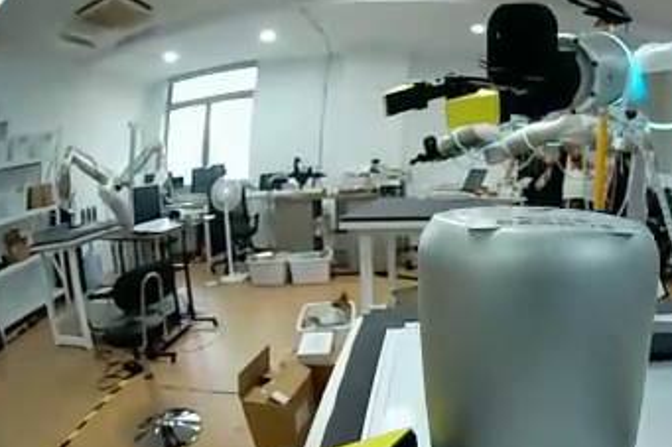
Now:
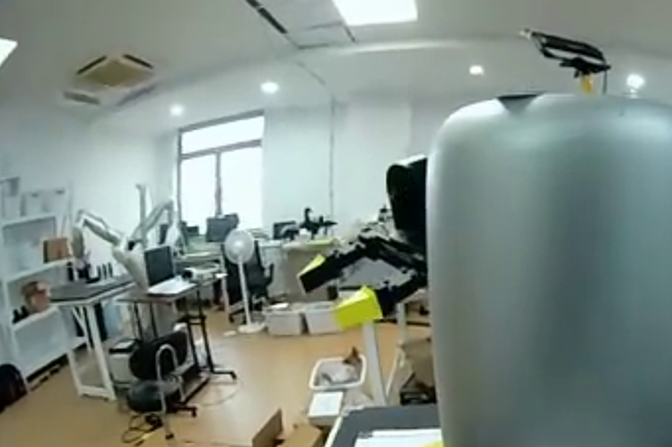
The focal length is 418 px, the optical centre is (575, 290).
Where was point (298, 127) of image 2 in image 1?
[292, 77]
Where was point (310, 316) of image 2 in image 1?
[295, 265]
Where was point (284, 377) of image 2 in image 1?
[267, 324]
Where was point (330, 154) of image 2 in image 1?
[322, 106]
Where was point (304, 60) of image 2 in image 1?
[307, 7]
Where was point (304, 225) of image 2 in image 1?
[293, 175]
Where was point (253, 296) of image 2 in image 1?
[236, 246]
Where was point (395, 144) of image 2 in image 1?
hidden
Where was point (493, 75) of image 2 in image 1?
hidden
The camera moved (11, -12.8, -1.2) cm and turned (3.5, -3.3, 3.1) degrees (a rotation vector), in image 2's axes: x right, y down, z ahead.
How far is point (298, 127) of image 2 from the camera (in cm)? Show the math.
Match in image 1: (292, 77)
Lens distortion: too large to triangulate
Estimated depth ≈ 415.9 cm
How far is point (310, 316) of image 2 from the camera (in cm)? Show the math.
Match in image 1: (295, 265)
Lens distortion: too large to triangulate
Estimated depth ≈ 315.6 cm
